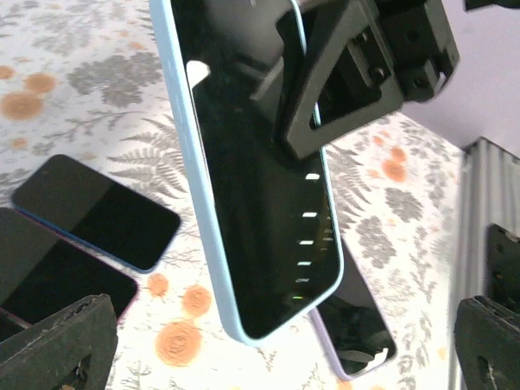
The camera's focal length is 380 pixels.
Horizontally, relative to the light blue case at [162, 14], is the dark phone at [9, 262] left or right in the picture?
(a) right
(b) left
b
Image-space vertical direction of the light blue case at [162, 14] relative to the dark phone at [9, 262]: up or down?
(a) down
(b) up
b
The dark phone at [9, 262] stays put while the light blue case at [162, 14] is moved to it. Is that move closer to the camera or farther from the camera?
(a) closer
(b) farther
b
